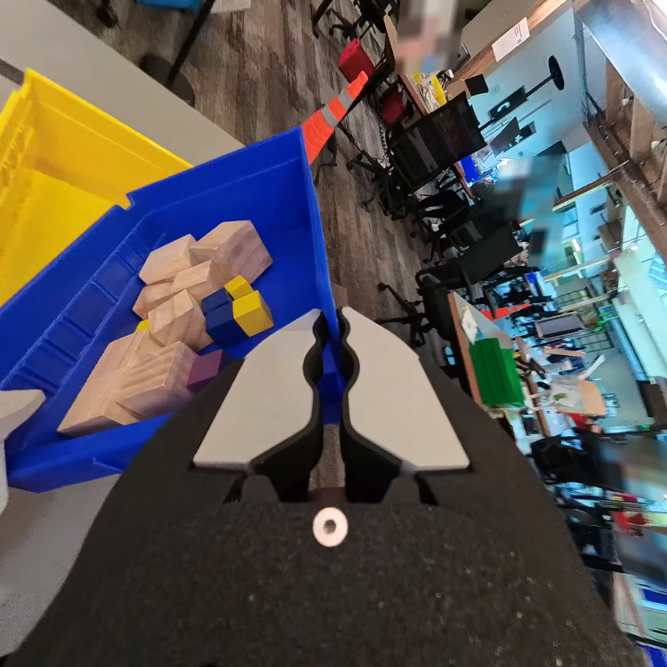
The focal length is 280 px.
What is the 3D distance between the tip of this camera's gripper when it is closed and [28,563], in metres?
0.348

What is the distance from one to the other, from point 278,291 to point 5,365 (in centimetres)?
18.8

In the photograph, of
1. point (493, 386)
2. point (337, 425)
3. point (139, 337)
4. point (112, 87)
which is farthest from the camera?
point (337, 425)

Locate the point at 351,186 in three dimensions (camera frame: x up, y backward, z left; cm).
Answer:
(136.5, -260.2, -16.6)

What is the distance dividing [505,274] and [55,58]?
4.578 metres

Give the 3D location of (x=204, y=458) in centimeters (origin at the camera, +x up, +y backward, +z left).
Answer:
(-2.9, -6.4, 3.0)

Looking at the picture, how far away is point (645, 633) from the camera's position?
7.437 feet

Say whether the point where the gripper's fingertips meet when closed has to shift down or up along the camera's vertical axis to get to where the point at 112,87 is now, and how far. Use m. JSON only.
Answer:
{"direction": "up", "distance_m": 0.370}

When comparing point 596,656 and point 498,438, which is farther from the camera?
point 498,438

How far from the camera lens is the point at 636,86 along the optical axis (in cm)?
312.0

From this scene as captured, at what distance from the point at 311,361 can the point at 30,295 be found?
22.3cm

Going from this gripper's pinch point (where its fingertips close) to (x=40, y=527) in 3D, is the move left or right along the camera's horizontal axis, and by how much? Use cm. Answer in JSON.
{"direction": "left", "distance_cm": 26.3}

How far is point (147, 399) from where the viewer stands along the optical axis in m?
0.184

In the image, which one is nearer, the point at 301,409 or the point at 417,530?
the point at 417,530

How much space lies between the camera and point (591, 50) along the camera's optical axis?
4765mm

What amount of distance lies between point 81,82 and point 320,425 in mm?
615

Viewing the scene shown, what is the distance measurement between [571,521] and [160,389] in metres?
5.665

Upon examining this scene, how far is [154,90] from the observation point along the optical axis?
487mm

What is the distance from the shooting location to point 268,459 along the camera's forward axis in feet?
0.211

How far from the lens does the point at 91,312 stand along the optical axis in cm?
22.8

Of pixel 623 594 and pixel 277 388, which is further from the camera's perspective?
pixel 623 594

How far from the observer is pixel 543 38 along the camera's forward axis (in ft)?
15.005

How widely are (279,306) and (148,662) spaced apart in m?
0.233

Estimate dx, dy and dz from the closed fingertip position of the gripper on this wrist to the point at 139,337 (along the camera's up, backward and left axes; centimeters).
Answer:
(-1.3, -7.2, 14.8)

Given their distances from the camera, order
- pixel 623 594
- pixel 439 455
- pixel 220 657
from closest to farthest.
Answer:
1. pixel 220 657
2. pixel 439 455
3. pixel 623 594

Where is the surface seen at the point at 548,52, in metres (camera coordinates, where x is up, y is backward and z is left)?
(4.721, -4.710, -3.610)

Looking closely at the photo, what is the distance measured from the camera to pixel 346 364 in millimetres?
103
